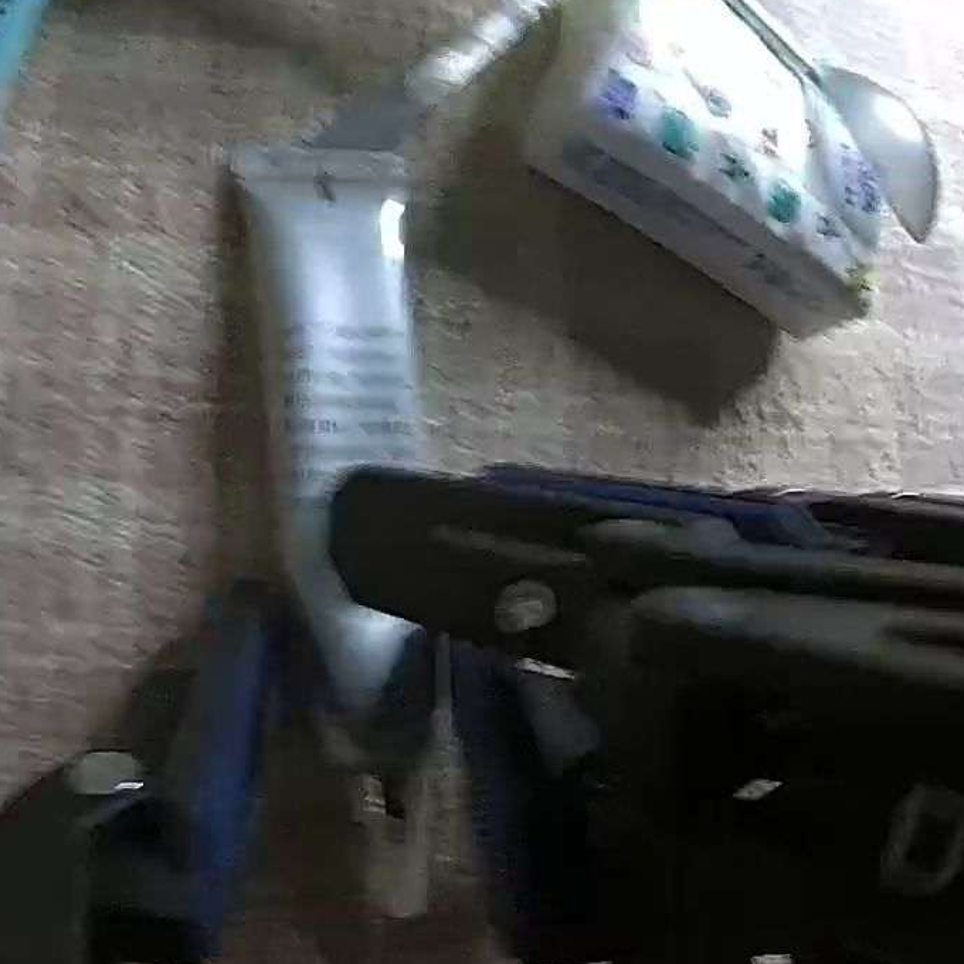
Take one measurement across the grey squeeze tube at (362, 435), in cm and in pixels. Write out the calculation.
Physical size ≈ 2.3 cm
Opposite edges: (271, 447), (418, 429)
Apparent size = √((418 − 271)² + (447 − 429)²) = 148 px
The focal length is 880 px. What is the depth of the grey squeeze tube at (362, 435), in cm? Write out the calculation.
Depth = focal length × physical size / apparent size = 880 × 2.3 / 148 = 13.7 cm
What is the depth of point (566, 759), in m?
0.076
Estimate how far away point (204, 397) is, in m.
0.136
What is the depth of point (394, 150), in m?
0.155
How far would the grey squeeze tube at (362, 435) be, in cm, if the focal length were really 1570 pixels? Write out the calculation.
Depth = focal length × physical size / apparent size = 1570 × 2.3 / 148 = 24.4 cm
